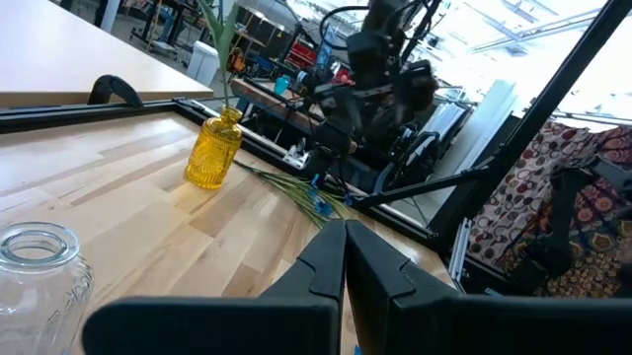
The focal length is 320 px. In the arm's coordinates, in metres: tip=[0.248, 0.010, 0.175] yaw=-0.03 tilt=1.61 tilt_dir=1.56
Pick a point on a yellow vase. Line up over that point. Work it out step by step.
Yellow vase: pixel (214, 148)
Going straight down, the gripper lands: below the picture
Gap right in the picture ≈ -0.130 m
Gap up in the picture ≈ 0.382 m
Picture right, in the arm's axes = (cos(yaw), sin(yaw)) = (cos(-0.03), sin(-0.03)) = (1.000, -0.030)
Picture up, in the arm's axes = (-sin(yaw), cos(yaw)) = (0.030, 1.000)
Move = gap right · picture right + gap up · picture up = -0.130 · (1.000, -0.030) + 0.382 · (0.030, 1.000) = (-0.119, 0.386) m
Goal = tip + move = (0.248, 0.010) + (-0.119, 0.386) = (0.129, 0.396) m
Distance to move = √((-0.119)² + 0.386²) = 0.404 m
Lined up before moving (within 0.02 m)? 0.404 ≥ 0.02, so no
